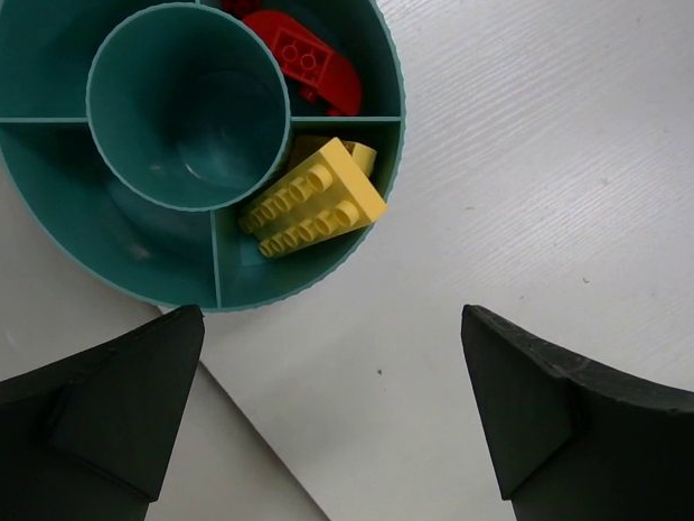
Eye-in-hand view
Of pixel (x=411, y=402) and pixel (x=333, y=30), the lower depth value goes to pixel (x=333, y=30).
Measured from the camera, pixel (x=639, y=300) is 31 centimetres away.
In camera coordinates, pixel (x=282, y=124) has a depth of 23 centimetres.
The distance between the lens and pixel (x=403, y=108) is 17 centimetres.
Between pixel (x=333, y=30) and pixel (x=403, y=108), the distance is 7 centimetres.
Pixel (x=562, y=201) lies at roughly 28 centimetres from the camera.
